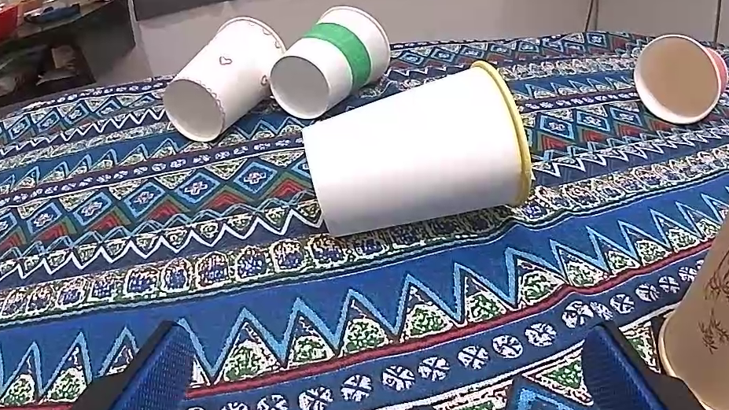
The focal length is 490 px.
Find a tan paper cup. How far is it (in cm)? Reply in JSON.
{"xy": [681, 75], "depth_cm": 33.2}
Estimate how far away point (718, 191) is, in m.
0.25
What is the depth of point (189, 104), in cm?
32.7
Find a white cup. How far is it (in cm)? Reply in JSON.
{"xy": [432, 150], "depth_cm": 19.9}
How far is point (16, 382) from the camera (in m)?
0.15
